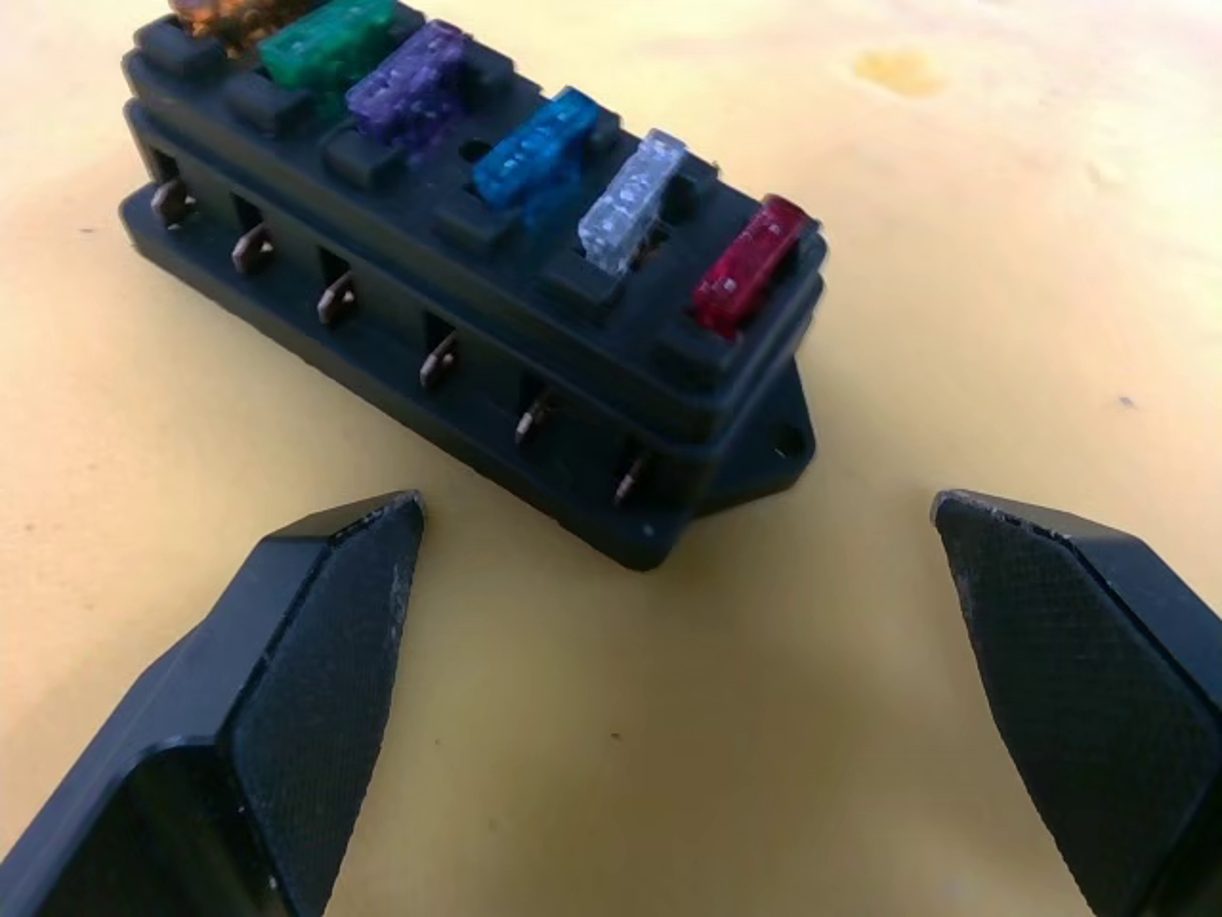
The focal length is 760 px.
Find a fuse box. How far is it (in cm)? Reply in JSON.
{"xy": [545, 285], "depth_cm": 8.5}
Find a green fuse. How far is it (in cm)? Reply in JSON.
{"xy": [329, 48], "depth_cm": 9.3}
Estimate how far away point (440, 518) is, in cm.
10.3
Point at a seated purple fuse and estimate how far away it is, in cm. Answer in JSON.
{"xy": [405, 104], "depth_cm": 9.0}
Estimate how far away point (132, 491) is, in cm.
9.8
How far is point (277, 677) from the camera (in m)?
0.06
